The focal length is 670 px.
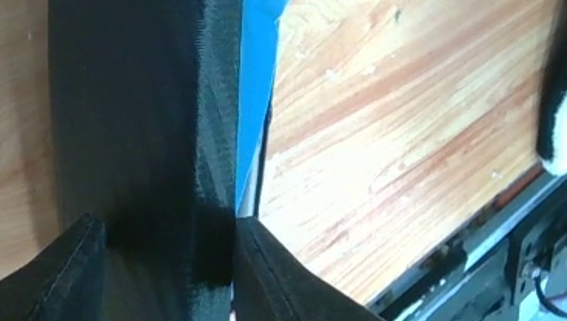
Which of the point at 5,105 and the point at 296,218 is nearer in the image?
the point at 5,105

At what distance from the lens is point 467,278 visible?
0.45 meters

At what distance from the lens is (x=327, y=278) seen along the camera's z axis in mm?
330

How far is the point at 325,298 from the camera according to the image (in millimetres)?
97

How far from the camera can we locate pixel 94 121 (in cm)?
14.7

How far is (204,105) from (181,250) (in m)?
0.03

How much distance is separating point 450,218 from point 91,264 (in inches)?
12.54

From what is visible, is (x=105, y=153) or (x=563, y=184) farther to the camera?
(x=563, y=184)

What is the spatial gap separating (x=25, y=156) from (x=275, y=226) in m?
0.12

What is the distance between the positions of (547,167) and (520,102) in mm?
65

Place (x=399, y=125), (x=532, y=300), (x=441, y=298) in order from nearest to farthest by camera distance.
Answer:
(x=399, y=125)
(x=441, y=298)
(x=532, y=300)

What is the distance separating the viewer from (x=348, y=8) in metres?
0.27

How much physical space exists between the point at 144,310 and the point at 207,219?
0.103ft

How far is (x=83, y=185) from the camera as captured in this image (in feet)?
0.51

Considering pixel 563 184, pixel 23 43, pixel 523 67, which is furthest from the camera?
pixel 563 184

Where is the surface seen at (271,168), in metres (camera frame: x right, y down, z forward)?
(-0.006, 0.003, 0.270)

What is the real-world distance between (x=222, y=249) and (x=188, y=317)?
0.055 feet

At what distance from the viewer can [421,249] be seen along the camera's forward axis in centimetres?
39.3

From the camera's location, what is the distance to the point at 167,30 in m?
0.12

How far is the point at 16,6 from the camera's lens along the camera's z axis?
16.6cm

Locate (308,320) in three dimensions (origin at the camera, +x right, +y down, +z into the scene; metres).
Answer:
(0.003, 0.020, 0.088)

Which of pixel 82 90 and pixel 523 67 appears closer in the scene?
pixel 82 90

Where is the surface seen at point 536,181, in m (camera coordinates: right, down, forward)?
(0.165, 0.013, 0.476)
